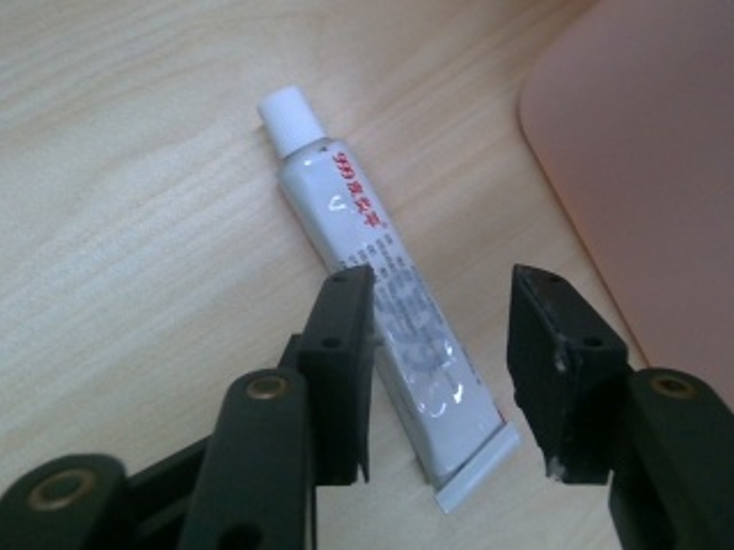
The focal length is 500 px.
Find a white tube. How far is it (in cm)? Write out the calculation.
Position in the image: (464, 438)
Edges: (290, 88), (483, 478)
Apparent span = sqrt((483 - 290)**2 + (478 - 88)**2) = 435 px
Real span ~ 12.7 cm
Distance = focal length * real span / apparent span = 500 * 12.7 / 435 = 14.6 cm
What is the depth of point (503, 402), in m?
0.166
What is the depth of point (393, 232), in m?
0.140
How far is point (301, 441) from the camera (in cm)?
6.0
